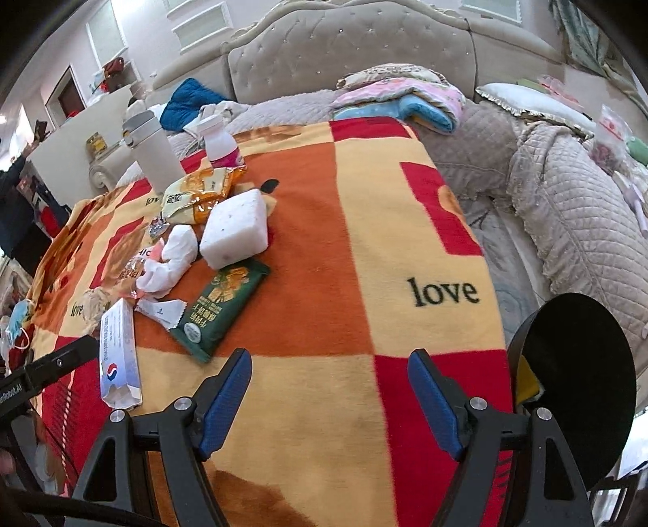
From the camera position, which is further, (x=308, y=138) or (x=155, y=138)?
(x=308, y=138)

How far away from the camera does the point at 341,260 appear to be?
0.200 meters

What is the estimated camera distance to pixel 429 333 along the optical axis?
15.6 cm

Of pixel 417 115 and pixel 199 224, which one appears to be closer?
pixel 199 224

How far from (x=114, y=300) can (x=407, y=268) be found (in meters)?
0.353

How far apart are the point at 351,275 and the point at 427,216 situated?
0.099 m

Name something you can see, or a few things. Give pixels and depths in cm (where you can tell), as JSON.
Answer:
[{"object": "green packet", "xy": [223, 308], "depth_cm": 18.7}, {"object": "round black bin", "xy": [575, 385]}, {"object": "white foam block", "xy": [237, 231], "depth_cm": 19.3}]

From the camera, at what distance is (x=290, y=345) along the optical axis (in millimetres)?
166

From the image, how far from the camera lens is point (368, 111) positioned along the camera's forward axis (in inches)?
28.02

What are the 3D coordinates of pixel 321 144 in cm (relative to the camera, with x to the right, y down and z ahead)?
(-0.7, -22.7, 34.9)

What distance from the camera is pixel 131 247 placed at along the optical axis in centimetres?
30.5

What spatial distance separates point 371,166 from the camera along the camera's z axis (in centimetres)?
28.5

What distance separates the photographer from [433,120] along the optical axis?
2.144ft

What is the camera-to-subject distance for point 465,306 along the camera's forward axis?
0.164 m

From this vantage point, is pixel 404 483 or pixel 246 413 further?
pixel 246 413

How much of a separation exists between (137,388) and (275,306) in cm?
15.3

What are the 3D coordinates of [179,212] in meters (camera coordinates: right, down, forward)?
(-0.177, -0.091, 0.255)

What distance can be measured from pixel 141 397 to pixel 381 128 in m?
0.497
